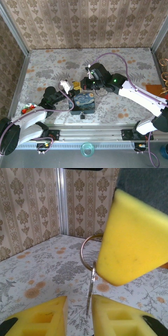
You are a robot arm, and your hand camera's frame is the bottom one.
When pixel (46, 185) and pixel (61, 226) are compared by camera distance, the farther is pixel (61, 226).
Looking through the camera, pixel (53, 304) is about 7.7cm away.
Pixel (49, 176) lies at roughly 73.5cm from the camera.
